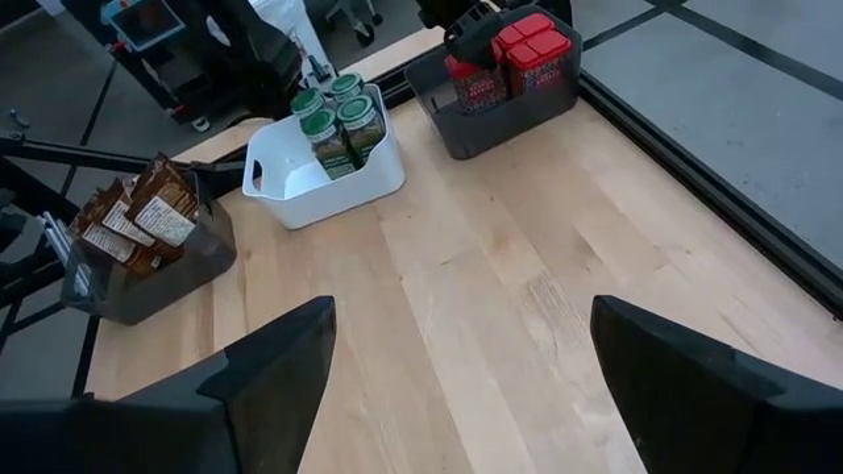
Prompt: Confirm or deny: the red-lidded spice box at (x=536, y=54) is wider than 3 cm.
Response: yes

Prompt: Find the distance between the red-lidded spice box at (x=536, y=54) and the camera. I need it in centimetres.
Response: about 48.0 cm

